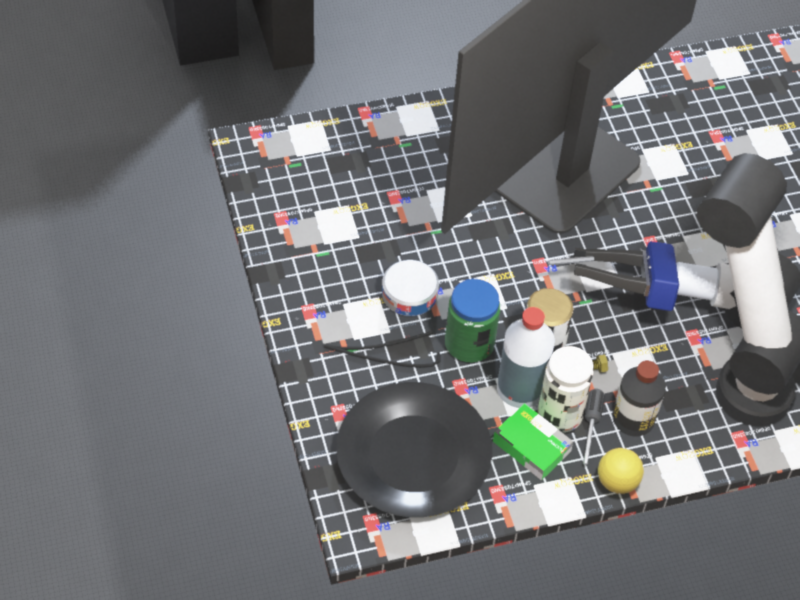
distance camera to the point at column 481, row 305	2.37 m
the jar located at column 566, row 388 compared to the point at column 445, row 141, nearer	the jar located at column 566, row 388
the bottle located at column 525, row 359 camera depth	2.31 m
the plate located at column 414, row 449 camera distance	2.36 m
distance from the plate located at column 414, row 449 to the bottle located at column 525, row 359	0.21 m
